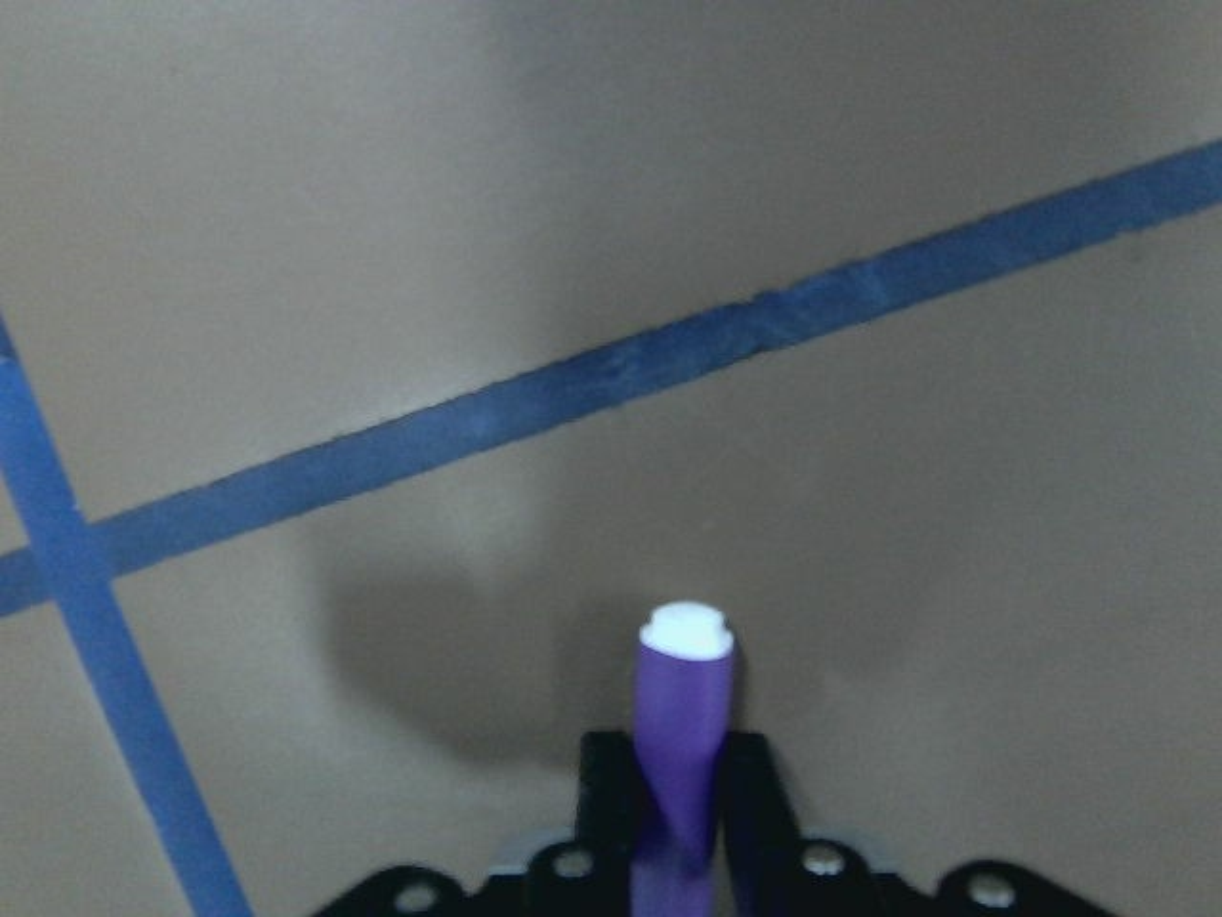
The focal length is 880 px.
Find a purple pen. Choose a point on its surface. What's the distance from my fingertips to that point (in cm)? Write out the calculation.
Where the fingertips would meet: pixel (683, 780), depth ≈ 16.0 cm
Purple pen: pixel (684, 663), depth ≈ 14.2 cm
Forward = object depth - fingertip depth = 14.2 - 16.0 = -1.8 cm
Right of the fingertips ≈ -0.1 cm
Down from the fingertips ≈ -2.5 cm
Total distance = √(forward² + right² + down²) = √((-1.8)² + (-0.1)² + (-2.5)²) = 3.1 cm
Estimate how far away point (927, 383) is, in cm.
14.9
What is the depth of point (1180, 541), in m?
0.153
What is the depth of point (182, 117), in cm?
14.2
